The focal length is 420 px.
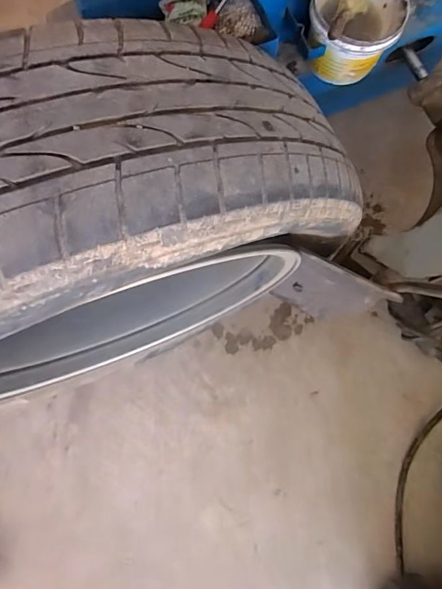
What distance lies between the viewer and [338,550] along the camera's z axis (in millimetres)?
848

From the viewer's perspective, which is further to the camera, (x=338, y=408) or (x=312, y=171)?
(x=338, y=408)

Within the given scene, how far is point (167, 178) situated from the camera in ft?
0.852

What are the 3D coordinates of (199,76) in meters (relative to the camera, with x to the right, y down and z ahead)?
(-0.016, -0.169, 0.290)

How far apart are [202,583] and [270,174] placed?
77.4 cm

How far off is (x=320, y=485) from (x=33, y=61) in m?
0.826

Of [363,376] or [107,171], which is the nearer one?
[107,171]

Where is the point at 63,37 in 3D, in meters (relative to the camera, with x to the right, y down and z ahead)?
(-0.112, -0.185, 0.265)

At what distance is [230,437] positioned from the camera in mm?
875

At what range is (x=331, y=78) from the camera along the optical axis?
0.559 meters

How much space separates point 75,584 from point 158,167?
83.1cm

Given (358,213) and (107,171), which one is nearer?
(107,171)

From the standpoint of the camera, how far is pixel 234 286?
710 millimetres

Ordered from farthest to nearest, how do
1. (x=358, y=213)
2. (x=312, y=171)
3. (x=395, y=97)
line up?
(x=395, y=97) → (x=358, y=213) → (x=312, y=171)

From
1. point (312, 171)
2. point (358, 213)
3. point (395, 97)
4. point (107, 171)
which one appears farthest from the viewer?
point (395, 97)

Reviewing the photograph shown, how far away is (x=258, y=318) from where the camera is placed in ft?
2.908

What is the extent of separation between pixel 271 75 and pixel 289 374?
2.092ft

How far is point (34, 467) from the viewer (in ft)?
2.859

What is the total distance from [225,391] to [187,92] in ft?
2.226

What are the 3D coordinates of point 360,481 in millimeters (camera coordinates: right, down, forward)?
(249, 305, 858)

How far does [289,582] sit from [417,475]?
0.288 m

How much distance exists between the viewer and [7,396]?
669 millimetres

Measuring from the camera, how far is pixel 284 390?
880mm
